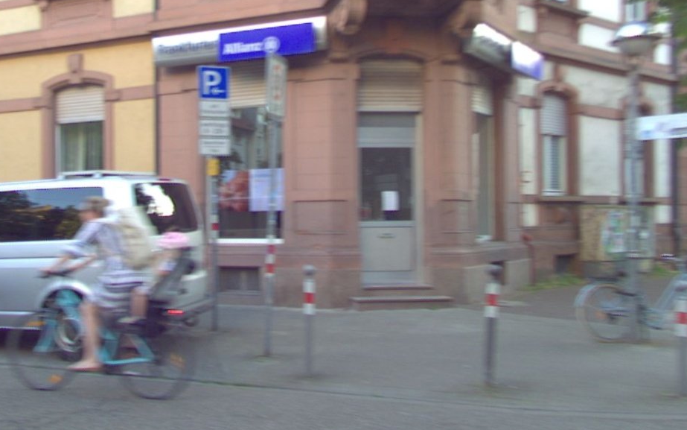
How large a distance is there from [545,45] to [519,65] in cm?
253

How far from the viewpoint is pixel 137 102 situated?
41.3ft

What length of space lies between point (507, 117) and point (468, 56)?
76.9 inches

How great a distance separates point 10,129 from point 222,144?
6.13 m

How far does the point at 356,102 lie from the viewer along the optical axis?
38.0 feet

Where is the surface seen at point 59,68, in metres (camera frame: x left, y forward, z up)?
(5.20, 13.02, 2.63)

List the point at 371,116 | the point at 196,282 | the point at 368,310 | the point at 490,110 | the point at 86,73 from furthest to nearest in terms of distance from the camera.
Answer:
the point at 490,110 → the point at 86,73 → the point at 371,116 → the point at 368,310 → the point at 196,282

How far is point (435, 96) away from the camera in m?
11.9

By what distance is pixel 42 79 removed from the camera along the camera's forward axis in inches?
518

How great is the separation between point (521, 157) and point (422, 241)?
3507mm

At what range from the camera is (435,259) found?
38.9 feet

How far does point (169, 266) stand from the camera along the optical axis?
596cm

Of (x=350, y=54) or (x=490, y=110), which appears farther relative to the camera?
(x=490, y=110)

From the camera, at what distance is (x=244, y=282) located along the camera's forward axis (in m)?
11.9

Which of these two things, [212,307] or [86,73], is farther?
[86,73]

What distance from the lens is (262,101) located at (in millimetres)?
12016

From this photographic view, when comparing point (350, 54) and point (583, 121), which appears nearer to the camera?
point (350, 54)

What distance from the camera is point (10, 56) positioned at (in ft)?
43.4

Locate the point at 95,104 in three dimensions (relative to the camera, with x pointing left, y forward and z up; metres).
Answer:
(4.51, 13.03, 1.96)

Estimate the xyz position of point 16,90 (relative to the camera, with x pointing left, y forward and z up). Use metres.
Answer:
(6.19, 13.31, 2.31)

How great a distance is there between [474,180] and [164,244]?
756cm

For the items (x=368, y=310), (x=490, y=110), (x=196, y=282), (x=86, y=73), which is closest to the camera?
(x=196, y=282)

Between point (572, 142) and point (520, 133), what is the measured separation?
2.34 meters
